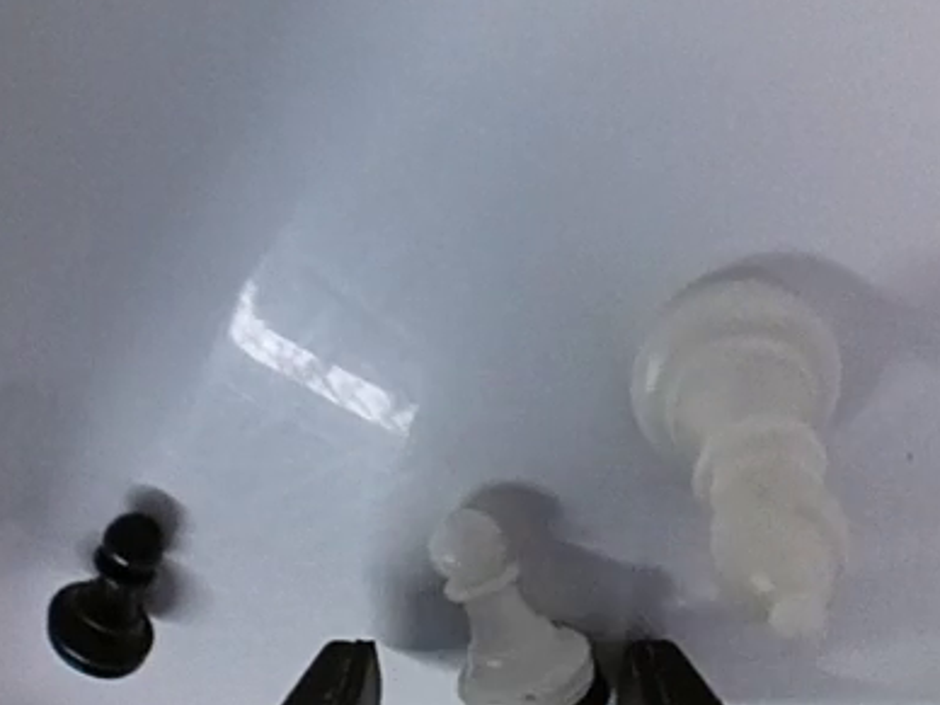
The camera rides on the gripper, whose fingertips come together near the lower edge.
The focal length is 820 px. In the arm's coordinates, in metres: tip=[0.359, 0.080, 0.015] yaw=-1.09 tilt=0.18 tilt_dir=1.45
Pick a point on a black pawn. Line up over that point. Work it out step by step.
Black pawn: at (98, 616)
Where the gripper would land: (504, 685)
Gap right in the picture ~ -0.054 m
Gap up in the picture ~ 0.005 m
Picture right, in the arm's axes = (cos(yaw), sin(yaw)) = (cos(-1.09), sin(-1.09)) = (0.462, -0.887)
Picture up, in the arm's axes = (-sin(yaw), cos(yaw)) = (0.887, 0.462)
Move = gap right * picture right + gap up * picture up = -0.054 * (0.462, -0.887) + 0.005 * (0.887, 0.462) = (-0.021, 0.050) m
Target = tip + move = (0.359, 0.080) + (-0.021, 0.050) = (0.338, 0.130) m
Length of the move = sqrt((-0.021)**2 + 0.050**2) = 0.054 m
Lined up before moving (within 0.02 m)? 0.054 >= 0.02, so no
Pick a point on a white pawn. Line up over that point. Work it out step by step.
White pawn: at (529, 674)
Where the gripper would land: (504, 685)
Gap right in the picture ~ 0.004 m
Gap up in the picture ~ 0.008 m
Picture right, in the arm's axes = (cos(yaw), sin(yaw)) = (cos(-1.09), sin(-1.09)) = (0.462, -0.887)
Picture up, in the arm's axes = (-sin(yaw), cos(yaw)) = (0.887, 0.462)
Move = gap right * picture right + gap up * picture up = 0.004 * (0.462, -0.887) + 0.008 * (0.887, 0.462) = (0.009, 0.000) m
Target = tip + move = (0.359, 0.080) + (0.009, 0.000) = (0.368, 0.080) m
Length of the move = sqrt(0.009**2 + 0.000**2) = 0.009 m
Lined up before moving (within 0.02 m)? 0.009 < 0.02, so yes
